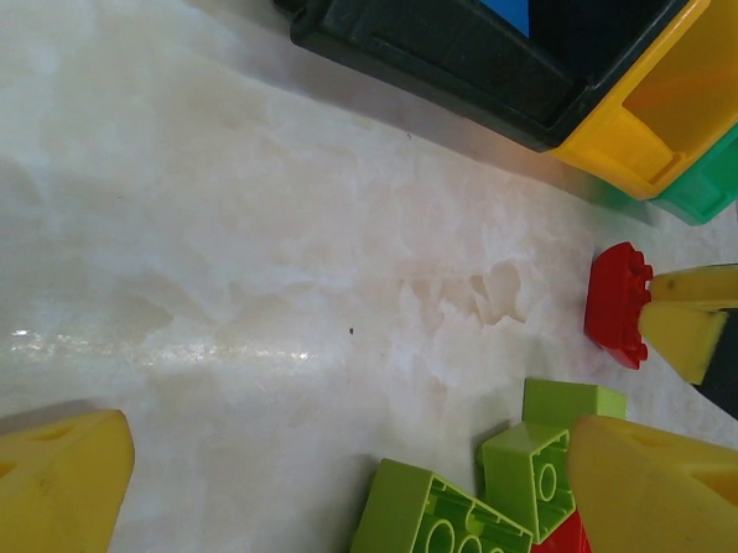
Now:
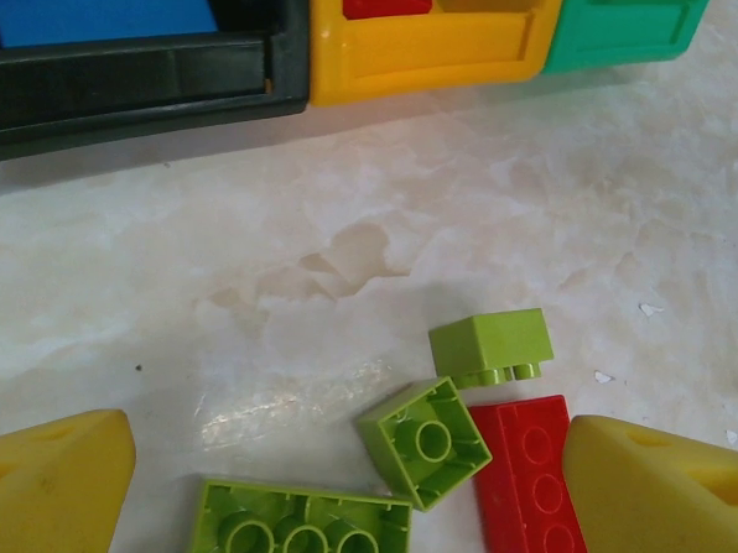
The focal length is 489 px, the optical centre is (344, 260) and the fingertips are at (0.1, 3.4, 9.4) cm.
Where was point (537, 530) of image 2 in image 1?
out of view
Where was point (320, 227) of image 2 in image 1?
[487, 253]
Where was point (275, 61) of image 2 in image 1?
[569, 107]
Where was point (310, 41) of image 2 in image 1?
[595, 106]
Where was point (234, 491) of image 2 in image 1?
[444, 489]
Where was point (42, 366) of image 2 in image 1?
[282, 295]
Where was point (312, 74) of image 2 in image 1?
[574, 131]
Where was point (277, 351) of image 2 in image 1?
[441, 356]
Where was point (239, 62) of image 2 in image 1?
[547, 91]
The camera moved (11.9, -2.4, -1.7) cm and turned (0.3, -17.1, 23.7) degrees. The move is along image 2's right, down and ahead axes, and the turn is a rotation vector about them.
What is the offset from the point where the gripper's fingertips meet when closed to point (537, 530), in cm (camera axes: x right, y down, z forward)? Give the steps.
In image 1: out of view, so can't triangulate
Depth by eye: about 16.3 cm
Right of the camera: about 6.5 cm
Down from the camera: about 9.2 cm
From the fingertips = (right, down, depth) - fingertips = (6.5, 9.2, 16.3) - (0.1, 3.4, 9.4) = (6.4, 5.8, 6.9) cm
Between the fingers? no
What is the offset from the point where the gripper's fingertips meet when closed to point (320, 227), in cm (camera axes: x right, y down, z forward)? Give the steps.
In image 1: (487, 253)
Lens distortion: small
Without the rotation = (487, 253) rotated by (-0.3, 17.1, -23.7) degrees = (644, 157)
Shift in x = 644 - 320 = 324 px
Pixels from centre = 644 - 344 = 300 px
Depth = (focal length * move right - pixels from centre * move ahead) / shift = (489 * 11.9 - 300 * (-1.7)) / 324 = (5819.1 - (-510)) / 324 = 6329.1 / 324 = 19.5 cm
Right of the camera = (x - centre x) * depth / focal length = (320 - 344) * 19.5 / 489 = -1.0 cm
Down from the camera = (y - centre y) * depth / focal length = (227 - 260) * 19.5 / 489 = -1.3 cm
From the fingertips = (right, down, depth) - fingertips = (-1.0, -1.3, 19.5) - (0.1, 3.4, 9.4) = (-1.1, -4.7, 10.1) cm
Between the fingers? no
